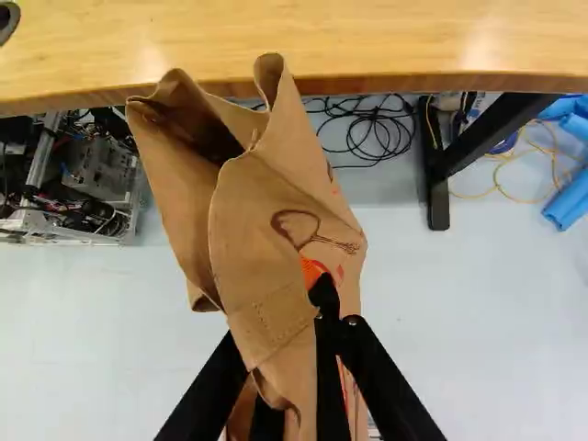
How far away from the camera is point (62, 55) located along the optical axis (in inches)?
8.05

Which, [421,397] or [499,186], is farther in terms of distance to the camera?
[499,186]

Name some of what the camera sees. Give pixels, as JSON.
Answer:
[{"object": "brown paper bag", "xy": [276, 216]}]

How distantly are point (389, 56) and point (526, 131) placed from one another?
120.9 cm

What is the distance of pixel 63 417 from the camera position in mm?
775

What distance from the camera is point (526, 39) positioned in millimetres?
185

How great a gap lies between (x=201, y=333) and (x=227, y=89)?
33.99 inches

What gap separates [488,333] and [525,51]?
0.932m

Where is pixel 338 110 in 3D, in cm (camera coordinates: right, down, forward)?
(16.4, -53.6, 98.8)

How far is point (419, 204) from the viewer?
2.912 ft

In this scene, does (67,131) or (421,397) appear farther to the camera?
(421,397)

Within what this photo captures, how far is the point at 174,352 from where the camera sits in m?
0.805

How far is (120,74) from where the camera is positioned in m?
0.194

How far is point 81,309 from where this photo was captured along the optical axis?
2.809 ft

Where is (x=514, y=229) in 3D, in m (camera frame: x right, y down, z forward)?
(0.837, 0.000, 0.853)

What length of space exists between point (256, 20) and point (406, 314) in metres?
0.897

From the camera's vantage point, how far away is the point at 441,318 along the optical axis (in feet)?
2.614

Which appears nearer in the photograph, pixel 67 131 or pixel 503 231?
pixel 67 131
